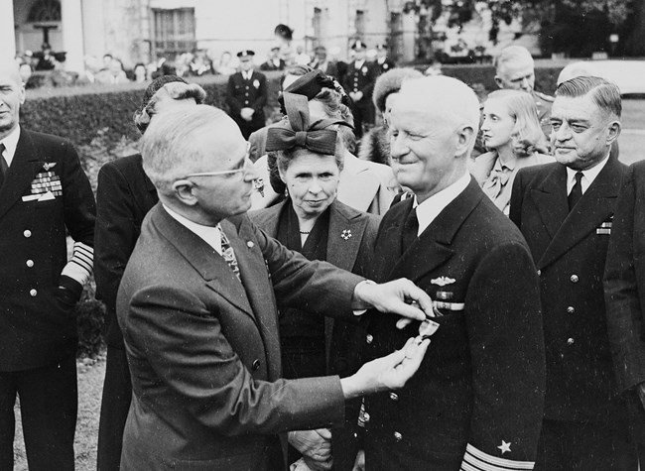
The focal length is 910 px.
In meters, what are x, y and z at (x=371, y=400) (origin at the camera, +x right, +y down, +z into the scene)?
(0.16, 0.54, 2.99)

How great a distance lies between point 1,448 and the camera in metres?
4.38

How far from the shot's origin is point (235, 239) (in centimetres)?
292

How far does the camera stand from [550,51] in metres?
40.2

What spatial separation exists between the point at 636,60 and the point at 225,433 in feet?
109

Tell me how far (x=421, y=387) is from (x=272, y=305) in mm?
525

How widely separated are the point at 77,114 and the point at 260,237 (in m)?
13.1

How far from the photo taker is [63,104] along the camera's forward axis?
14898 mm

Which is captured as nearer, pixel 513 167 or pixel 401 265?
pixel 401 265

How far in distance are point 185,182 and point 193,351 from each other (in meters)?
0.48

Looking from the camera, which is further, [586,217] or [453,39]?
[453,39]

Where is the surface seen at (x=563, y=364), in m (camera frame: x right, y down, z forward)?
(0.97, 0.52, 3.69)

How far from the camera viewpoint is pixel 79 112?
611 inches

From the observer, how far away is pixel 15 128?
173 inches

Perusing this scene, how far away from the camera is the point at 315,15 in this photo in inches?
1414

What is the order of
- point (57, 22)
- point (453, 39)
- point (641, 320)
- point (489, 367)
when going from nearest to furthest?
point (489, 367) → point (641, 320) → point (57, 22) → point (453, 39)

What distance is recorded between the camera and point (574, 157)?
3.68m

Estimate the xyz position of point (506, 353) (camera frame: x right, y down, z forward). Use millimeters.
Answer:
(526, 338, 2607)

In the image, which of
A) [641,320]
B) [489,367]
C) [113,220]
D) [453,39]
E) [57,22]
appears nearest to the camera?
[489,367]

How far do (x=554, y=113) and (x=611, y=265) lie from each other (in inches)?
28.7

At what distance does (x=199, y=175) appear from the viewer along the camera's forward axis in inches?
102

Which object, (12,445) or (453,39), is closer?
(12,445)

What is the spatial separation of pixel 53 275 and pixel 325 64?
19.3 metres
